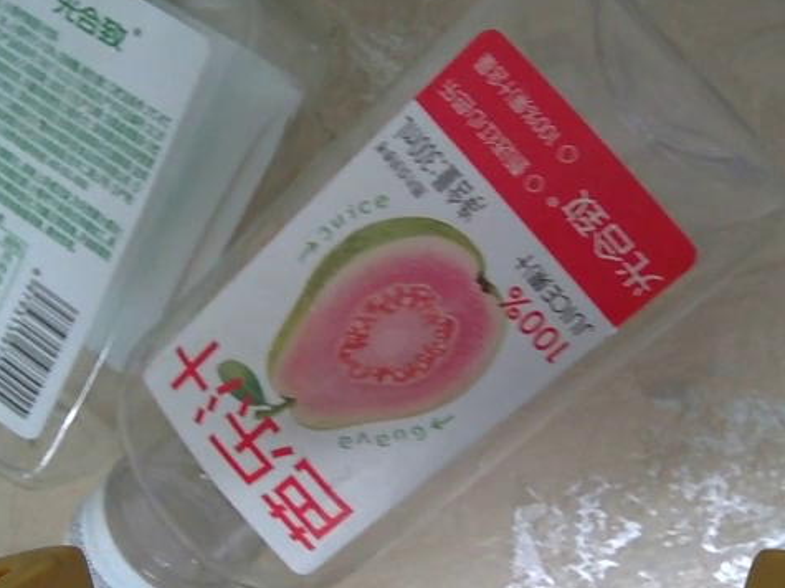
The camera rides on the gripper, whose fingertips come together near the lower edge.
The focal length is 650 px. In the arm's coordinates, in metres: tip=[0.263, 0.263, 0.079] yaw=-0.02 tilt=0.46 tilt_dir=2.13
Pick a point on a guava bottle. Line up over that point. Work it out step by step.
Guava bottle: pixel (433, 326)
Where the gripper would land: (490, 462)
Gap right in the picture ≈ -0.003 m
Gap up in the picture ≈ 0.036 m
Picture right, in the arm's axes = (cos(yaw), sin(yaw)) = (cos(-0.02), sin(-0.02)) = (1.000, -0.020)
Picture up, in the arm's axes = (-sin(yaw), cos(yaw)) = (0.020, 1.000)
Move = gap right × picture right + gap up × picture up = -0.003 × (1.000, -0.020) + 0.036 × (0.020, 1.000) = (-0.002, 0.036) m
New position = tip + move = (0.263, 0.263) + (-0.002, 0.036) = (0.261, 0.299) m
Distance to move = √((-0.002)² + 0.036²) = 0.036 m
Lined up before moving (within 0.02 m)? 0.036 ≥ 0.02, so no
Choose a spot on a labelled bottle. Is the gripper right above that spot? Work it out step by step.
Labelled bottle: pixel (37, 202)
Where the gripper would land: (490, 462)
Gap right in the picture ≈ -0.088 m
Gap up in the picture ≈ 0.060 m
Picture right, in the arm's axes = (cos(yaw), sin(yaw)) = (cos(-0.02), sin(-0.02)) = (1.000, -0.020)
Picture up, in the arm's axes = (-sin(yaw), cos(yaw)) = (0.020, 1.000)
Move = gap right × picture right + gap up × picture up = -0.088 × (1.000, -0.020) + 0.060 × (0.020, 1.000) = (-0.087, 0.062) m
New position = tip + move = (0.263, 0.263) + (-0.087, 0.062) = (0.176, 0.325) m
Distance to move = √((-0.087)² + 0.062²) = 0.107 m
Lined up (within 0.02 m)? 0.107 ≥ 0.02, so no
